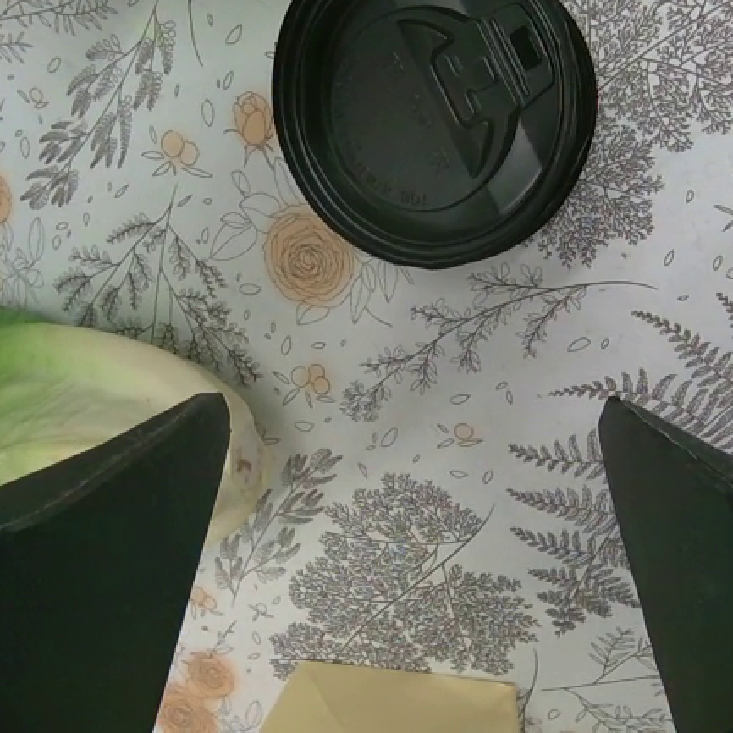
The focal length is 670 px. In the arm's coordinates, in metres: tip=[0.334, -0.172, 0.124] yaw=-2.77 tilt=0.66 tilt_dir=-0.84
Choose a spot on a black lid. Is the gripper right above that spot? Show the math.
Black lid: pixel (435, 77)
Where the gripper would land: (493, 309)
Offset right in the picture ≈ -0.013 m
Offset up in the picture ≈ 0.078 m
Picture right, in the arm's axes = (cos(yaw), sin(yaw)) = (cos(-2.77), sin(-2.77)) = (-0.932, -0.363)
Picture up, in the arm's axes = (-sin(yaw), cos(yaw)) = (0.363, -0.932)
Move = offset right × picture right + offset up × picture up = -0.013 × (-0.932, -0.363) + 0.078 × (0.363, -0.932) = (0.040, -0.068) m
New position = tip + move = (0.334, -0.172) + (0.040, -0.068) = (0.374, -0.240) m
Length of the move = √(0.040² + (-0.068)²) = 0.079 m
Lined up (within 0.02 m)? 0.079 ≥ 0.02, so no
